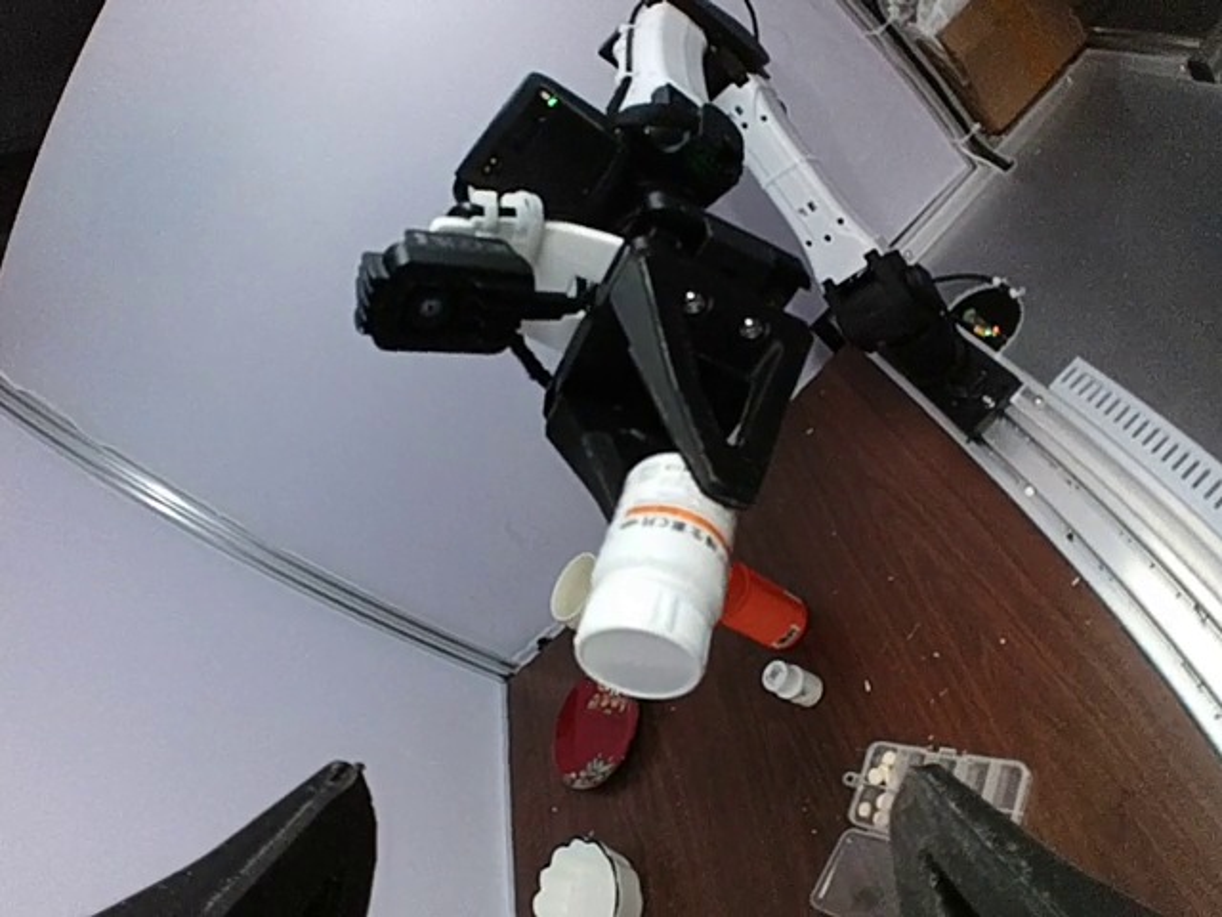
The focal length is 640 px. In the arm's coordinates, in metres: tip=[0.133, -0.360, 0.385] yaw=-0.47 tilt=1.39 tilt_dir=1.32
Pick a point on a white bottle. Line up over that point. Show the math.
White bottle: pixel (791, 682)
Going straight down, the gripper lands at: (1117, 884)
Gap right in the image ≈ -0.179 m
Gap up in the image ≈ 0.230 m
Image right, in the arm's axes = (cos(yaw), sin(yaw)) = (cos(-0.47), sin(-0.47)) = (0.892, -0.453)
Image up, in the arm's axes = (-sin(yaw), cos(yaw)) = (0.453, 0.892)
Move = gap right · image right + gap up · image up = -0.179 · (0.892, -0.453) + 0.230 · (0.453, 0.892) = (-0.055, 0.286) m
Target = tip + move = (0.133, -0.360) + (-0.055, 0.286) = (0.078, -0.074) m
Length of the move = √((-0.055)² + 0.286²) = 0.291 m
Lined up before moving (within 0.02 m)? 0.291 ≥ 0.02, so no
